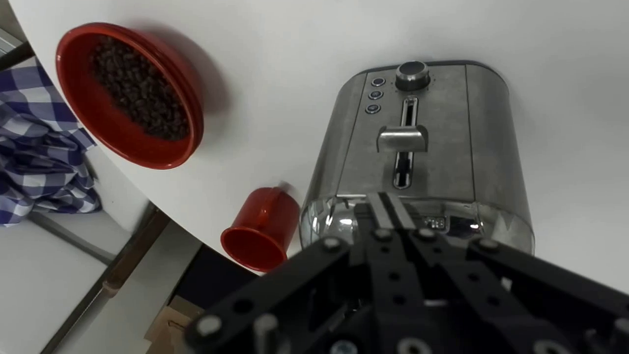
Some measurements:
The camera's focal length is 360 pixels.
3D distance between pixel (315,158) and pixel (357,31): 6.4 inches
camera-to-pixel (472,63) distance: 12.2 inches
deeper of pixel (583,116) and pixel (315,158): pixel (315,158)
range to pixel (374,218): 5.8 inches
true distance pixel (583,116) to pixel (374,218): 11.0 inches
